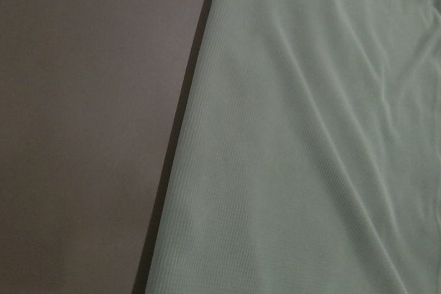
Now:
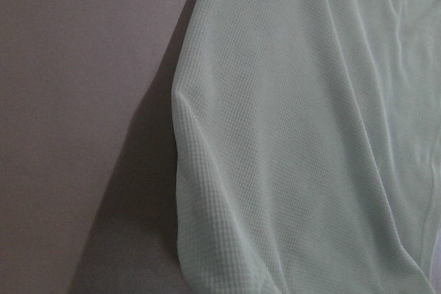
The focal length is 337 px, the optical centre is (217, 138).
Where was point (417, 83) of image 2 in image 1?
[410, 137]
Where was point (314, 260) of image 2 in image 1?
out of view
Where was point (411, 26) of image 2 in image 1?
[396, 82]
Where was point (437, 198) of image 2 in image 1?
out of view
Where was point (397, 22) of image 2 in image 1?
[381, 82]
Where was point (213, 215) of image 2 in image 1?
out of view
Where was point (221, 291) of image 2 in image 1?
out of view
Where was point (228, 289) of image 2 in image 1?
out of view
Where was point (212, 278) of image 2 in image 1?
out of view
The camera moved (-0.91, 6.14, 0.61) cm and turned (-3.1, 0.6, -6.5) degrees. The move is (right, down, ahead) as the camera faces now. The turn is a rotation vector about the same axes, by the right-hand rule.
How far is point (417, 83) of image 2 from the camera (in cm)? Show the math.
In image 1: (410, 137)
Lens distortion: small
Corrected for the turn = (410, 137) rotated by (3.1, -0.6, 6.5) degrees = (405, 140)
Parallax in y = 140 - 83 = 57 px
Pixels from centre = 140 - 138 = 2 px
Depth = (focal length * move down - pixels from centre * move ahead) / parallax = (337 * 6.14 - 2 * 0.61) / 57 = (2069.18 - 1.22) / 57 = 2067.96 / 57 = 36.3 cm
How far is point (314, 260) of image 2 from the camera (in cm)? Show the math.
In image 1: out of view, so can't triangulate
Depth ≈ 25.7 cm
